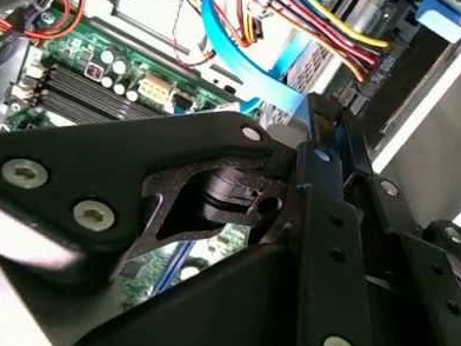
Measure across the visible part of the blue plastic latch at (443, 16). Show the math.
True span ≈ 1.0 cm
Edge pixels: (434, 31), (450, 7)
Span in pixels = √((450 - 434)² + (31 - 7)²) = 29 px
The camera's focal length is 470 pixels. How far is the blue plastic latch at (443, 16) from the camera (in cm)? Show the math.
Depth = focal length · true span / span in pixels = 470 · 1.0 / 29 = 16.2 cm
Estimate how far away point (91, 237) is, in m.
0.067
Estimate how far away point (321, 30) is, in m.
0.164
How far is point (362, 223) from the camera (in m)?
0.119
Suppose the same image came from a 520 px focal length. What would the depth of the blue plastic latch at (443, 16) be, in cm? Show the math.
Depth = focal length · true span / span in pixels = 520 · 1.0 / 29 = 17.9 cm
